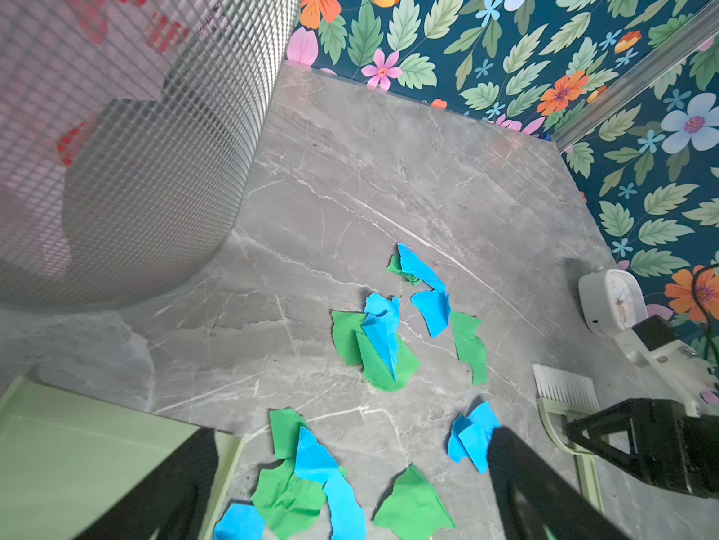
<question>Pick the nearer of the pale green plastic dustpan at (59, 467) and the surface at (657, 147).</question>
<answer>pale green plastic dustpan at (59, 467)</answer>
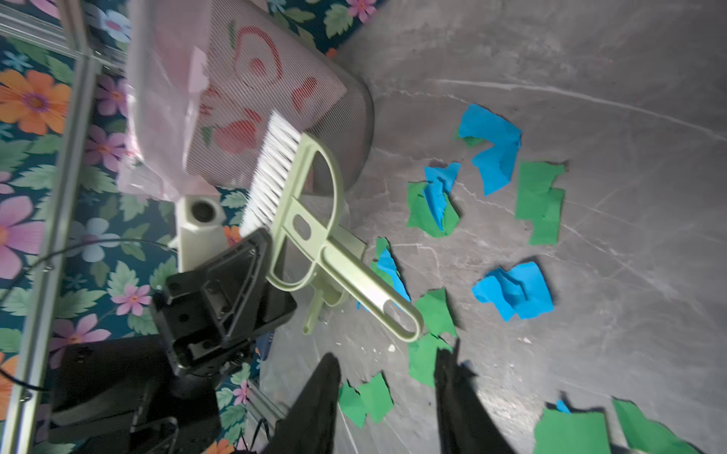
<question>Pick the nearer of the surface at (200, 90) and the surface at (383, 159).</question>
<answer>surface at (200, 90)</answer>
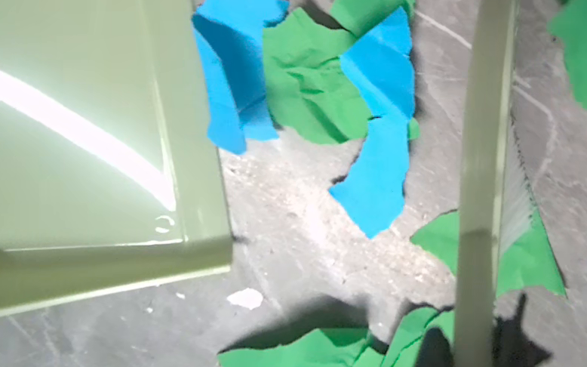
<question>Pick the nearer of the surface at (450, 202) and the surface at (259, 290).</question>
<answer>surface at (450, 202)</answer>
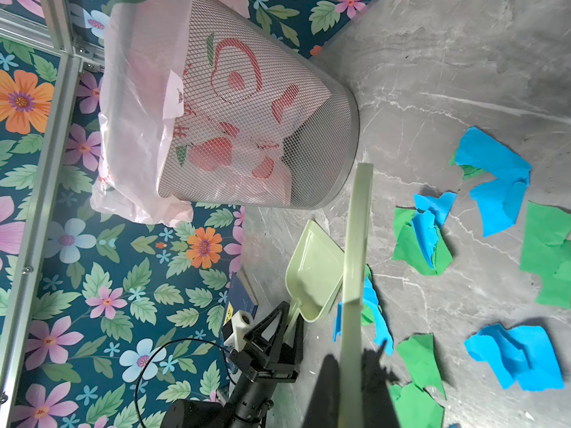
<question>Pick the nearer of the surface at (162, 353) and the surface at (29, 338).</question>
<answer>surface at (29, 338)</answer>
